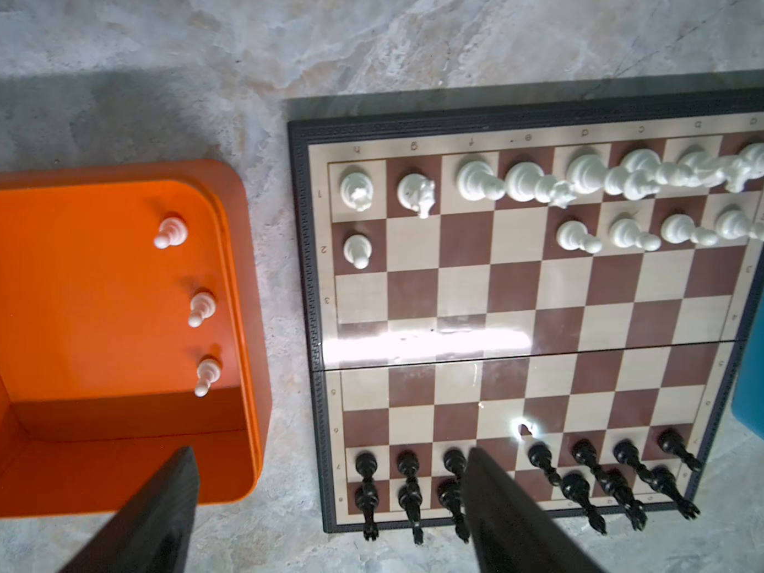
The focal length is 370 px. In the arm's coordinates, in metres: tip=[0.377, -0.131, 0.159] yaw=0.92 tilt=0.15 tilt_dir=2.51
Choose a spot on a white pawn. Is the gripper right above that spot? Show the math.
White pawn: pixel (573, 236)
Where the gripper would land: (326, 268)
Error right in the image ≈ 0.140 m
Error up in the image ≈ 0.020 m
Image right, in the arm's axes = (cos(yaw), sin(yaw)) = (cos(0.92), sin(0.92)) = (0.606, 0.796)
Image up, in the arm's axes = (-sin(yaw), cos(yaw)) = (-0.796, 0.606)
Move = error right × image right + error up × image up = 0.140 × (0.606, 0.796) + 0.020 × (-0.796, 0.606) = (0.069, 0.124) m
New position = tip + move = (0.377, -0.131) + (0.069, 0.124) = (0.446, -0.007) m
Length of the move = √(0.069² + 0.124²) = 0.142 m
Lined up (within 0.02 m)? 0.142 ≥ 0.02, so no
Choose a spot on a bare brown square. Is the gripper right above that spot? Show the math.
Bare brown square: pixel (415, 285)
Where the gripper would land: (326, 268)
Error right in the image ≈ 0.054 m
Error up in the image ≈ -0.010 m
Image right, in the arm's axes = (cos(yaw), sin(yaw)) = (cos(0.92), sin(0.92)) = (0.606, 0.796)
Image up, in the arm's axes = (-sin(yaw), cos(yaw)) = (-0.796, 0.606)
Move = error right × image right + error up × image up = 0.054 × (0.606, 0.796) + (-0.010) × (-0.796, 0.606) = (0.041, 0.037) m
New position = tip + move = (0.377, -0.131) + (0.041, 0.037) = (0.418, -0.094) m
Length of the move = √(0.041² + 0.037²) = 0.055 m
Lined up (within 0.02 m)? 0.055 ≥ 0.02, so no
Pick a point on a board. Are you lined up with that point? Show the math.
Board: pixel (499, 342)
Where the gripper would land: (326, 268)
Error right in the image ≈ 0.111 m
Error up in the image ≈ -0.049 m
Image right, in the arm's axes = (cos(yaw), sin(yaw)) = (cos(0.92), sin(0.92)) = (0.606, 0.796)
Image up, in the arm's axes = (-sin(yaw), cos(yaw)) = (-0.796, 0.606)
Move = error right × image right + error up × image up = 0.111 × (0.606, 0.796) + (-0.049) × (-0.796, 0.606) = (0.106, 0.059) m
New position = tip + move = (0.377, -0.131) + (0.106, 0.059) = (0.483, -0.072) m
Length of the move = √(0.106² + 0.059²) = 0.121 m
Lined up (within 0.02 m)? 0.121 ≥ 0.02, so no
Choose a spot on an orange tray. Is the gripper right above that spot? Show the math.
Orange tray: pixel (19, 301)
Where the gripper would land: (326, 268)
Error right in the image ≈ -0.197 m
Error up in the image ≈ -0.025 m
Image right, in the arm's axes = (cos(yaw), sin(yaw)) = (cos(0.92), sin(0.92)) = (0.606, 0.796)
Image up, in the arm's axes = (-sin(yaw), cos(yaw)) = (-0.796, 0.606)
Move = error right × image right + error up × image up = -0.197 × (0.606, 0.796) + (-0.025) × (-0.796, 0.606) = (-0.099, -0.172) m
New position = tip + move = (0.377, -0.131) + (-0.099, -0.172) = (0.278, -0.303) m
Length of the move = √((-0.099)² + (-0.172)²) = 0.198 m
Lined up (within 0.02 m)? 0.198 ≥ 0.02, so no
